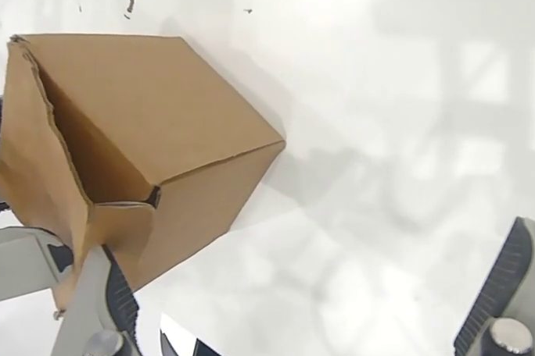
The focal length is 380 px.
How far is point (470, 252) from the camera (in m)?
0.159
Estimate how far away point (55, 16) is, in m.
0.221
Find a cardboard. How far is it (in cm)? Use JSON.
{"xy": [126, 146], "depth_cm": 11.3}
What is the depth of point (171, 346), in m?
0.979
